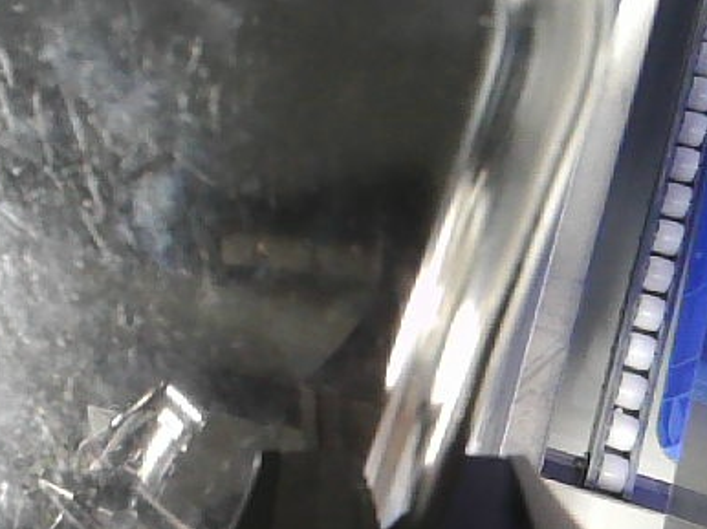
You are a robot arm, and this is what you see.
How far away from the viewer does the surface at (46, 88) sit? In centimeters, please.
17.1cm.
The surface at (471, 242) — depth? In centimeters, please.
15.0cm.
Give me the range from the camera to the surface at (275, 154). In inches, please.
6.4in.
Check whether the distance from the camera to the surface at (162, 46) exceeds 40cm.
No.
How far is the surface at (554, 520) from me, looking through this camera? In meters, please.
0.097m.
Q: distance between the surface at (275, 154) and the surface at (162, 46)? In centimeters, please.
2.8cm.
